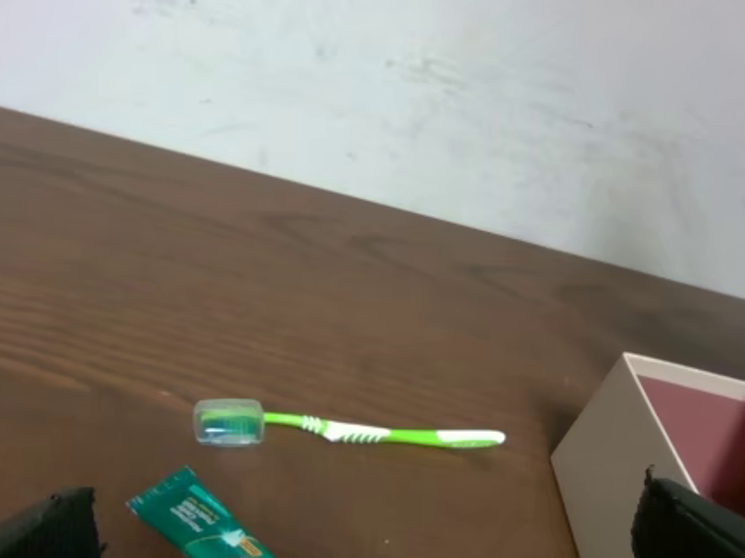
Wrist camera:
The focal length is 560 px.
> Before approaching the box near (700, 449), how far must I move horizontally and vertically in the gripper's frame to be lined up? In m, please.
right by 0.215 metres and down by 0.157 metres
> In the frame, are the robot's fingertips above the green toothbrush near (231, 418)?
no
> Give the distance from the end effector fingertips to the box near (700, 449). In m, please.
about 0.336 metres
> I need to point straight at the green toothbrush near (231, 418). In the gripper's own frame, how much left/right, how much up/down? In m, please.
left by 0.068 metres and down by 0.114 metres
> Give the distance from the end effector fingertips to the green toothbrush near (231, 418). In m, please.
about 0.224 metres
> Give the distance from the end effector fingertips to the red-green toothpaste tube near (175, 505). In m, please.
about 0.190 metres
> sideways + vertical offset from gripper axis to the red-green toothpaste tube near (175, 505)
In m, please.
left by 0.083 metres and down by 0.120 metres
